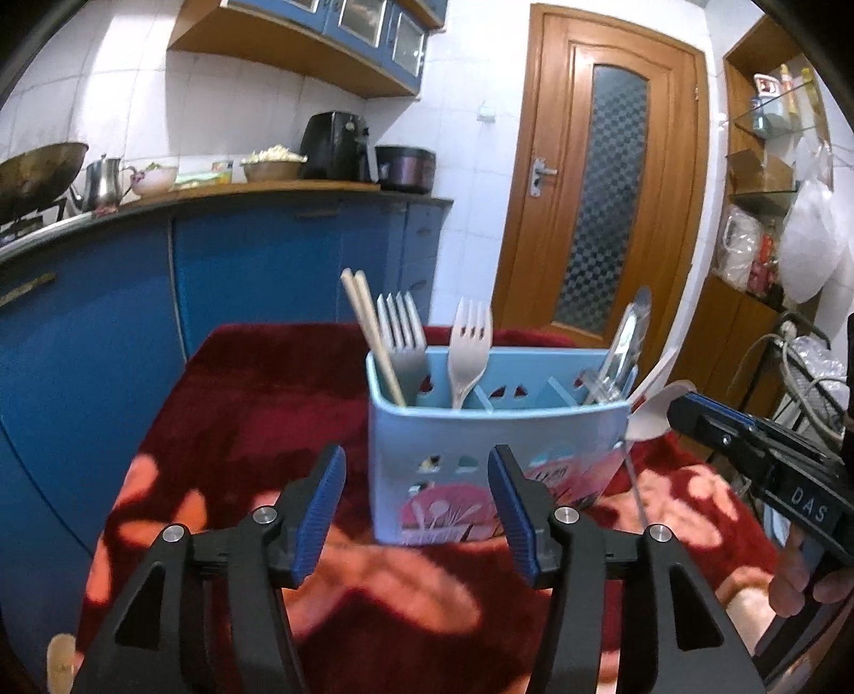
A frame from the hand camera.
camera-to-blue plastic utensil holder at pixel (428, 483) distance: 160 mm
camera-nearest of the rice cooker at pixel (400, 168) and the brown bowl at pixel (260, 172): the brown bowl
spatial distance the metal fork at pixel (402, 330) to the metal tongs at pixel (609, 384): 160 mm
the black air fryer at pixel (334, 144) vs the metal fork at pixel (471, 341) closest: the metal fork
